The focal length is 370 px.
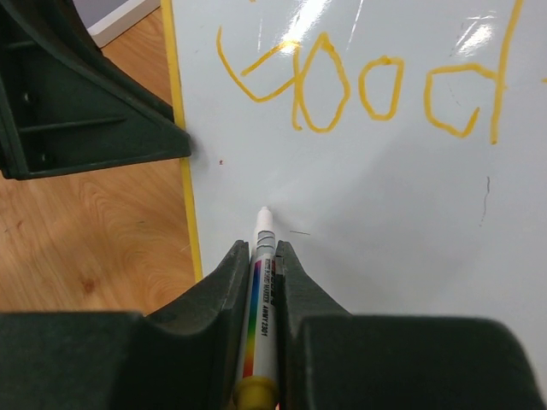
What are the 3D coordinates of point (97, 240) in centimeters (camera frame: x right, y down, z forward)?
(-17.7, 3.6, 37.0)

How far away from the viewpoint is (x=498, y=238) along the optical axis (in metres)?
0.168

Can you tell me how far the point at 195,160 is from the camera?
206mm

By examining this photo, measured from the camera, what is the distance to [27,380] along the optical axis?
3.2 cm

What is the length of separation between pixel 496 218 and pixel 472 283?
0.037 m

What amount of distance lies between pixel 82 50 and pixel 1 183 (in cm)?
33.5

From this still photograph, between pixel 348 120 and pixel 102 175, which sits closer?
pixel 348 120

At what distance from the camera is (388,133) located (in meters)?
0.166

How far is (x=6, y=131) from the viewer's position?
6.89 inches

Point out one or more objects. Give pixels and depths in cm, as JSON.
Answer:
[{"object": "marker", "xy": [261, 299], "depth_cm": 10.4}]

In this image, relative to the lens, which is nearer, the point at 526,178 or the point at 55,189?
the point at 526,178

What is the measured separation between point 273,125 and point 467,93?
8.6cm

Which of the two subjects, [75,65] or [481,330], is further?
[75,65]

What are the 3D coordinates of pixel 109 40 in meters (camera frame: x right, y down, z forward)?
(-0.238, -0.239, 0.533)

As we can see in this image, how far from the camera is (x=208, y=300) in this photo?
8.9 cm

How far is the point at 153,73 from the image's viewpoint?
481 millimetres

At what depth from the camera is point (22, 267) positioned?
37.3 cm
